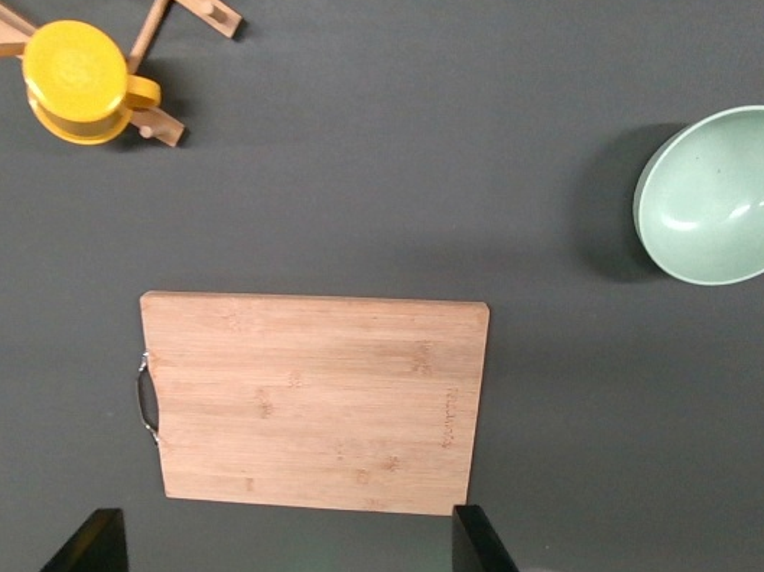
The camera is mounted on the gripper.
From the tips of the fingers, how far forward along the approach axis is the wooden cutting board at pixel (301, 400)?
39 cm

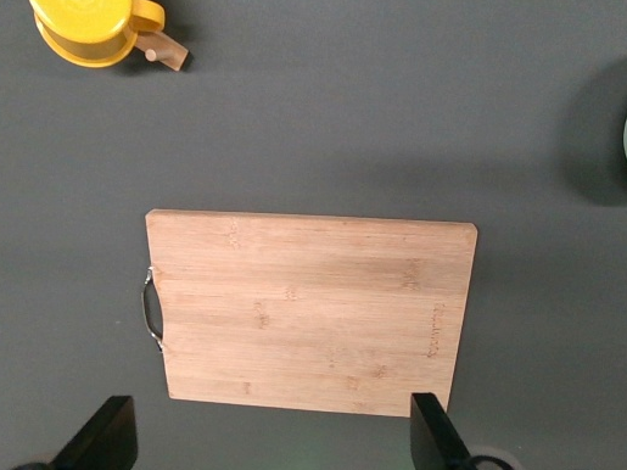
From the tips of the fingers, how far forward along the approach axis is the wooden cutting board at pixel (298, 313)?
34 cm

